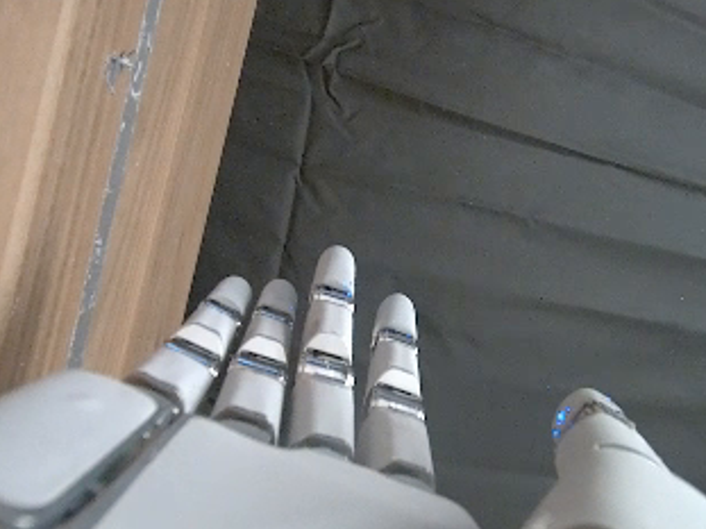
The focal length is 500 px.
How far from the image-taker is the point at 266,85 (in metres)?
0.592

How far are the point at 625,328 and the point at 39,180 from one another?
2.078 feet

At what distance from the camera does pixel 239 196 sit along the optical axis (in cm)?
58.3

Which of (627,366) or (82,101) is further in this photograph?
(627,366)

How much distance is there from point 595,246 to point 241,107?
44.5 centimetres

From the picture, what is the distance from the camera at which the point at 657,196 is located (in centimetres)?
63.2

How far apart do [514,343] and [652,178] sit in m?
0.256

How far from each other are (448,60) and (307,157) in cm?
19.4

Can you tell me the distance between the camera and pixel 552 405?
608 millimetres

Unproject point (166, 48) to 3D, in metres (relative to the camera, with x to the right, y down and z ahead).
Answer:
(-0.108, -0.113, 0.316)

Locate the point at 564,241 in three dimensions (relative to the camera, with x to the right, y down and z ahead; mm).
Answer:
(258, -23, 618)

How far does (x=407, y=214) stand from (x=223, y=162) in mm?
214

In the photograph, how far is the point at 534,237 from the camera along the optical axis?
2.016 feet

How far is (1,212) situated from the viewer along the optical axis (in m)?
0.182

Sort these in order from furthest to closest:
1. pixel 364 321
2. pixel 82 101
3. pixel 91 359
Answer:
pixel 364 321, pixel 91 359, pixel 82 101

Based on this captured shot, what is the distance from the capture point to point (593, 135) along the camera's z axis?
627 millimetres

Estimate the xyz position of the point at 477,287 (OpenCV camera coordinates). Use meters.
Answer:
(0.151, 0.028, 0.605)

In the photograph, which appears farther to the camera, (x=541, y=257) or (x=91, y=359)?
(x=541, y=257)

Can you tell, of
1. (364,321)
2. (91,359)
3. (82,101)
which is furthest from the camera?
(364,321)

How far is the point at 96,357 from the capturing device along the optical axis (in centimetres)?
29.7

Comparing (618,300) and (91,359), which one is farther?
(618,300)

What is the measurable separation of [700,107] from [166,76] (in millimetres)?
632

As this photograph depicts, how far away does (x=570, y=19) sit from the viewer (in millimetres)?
631
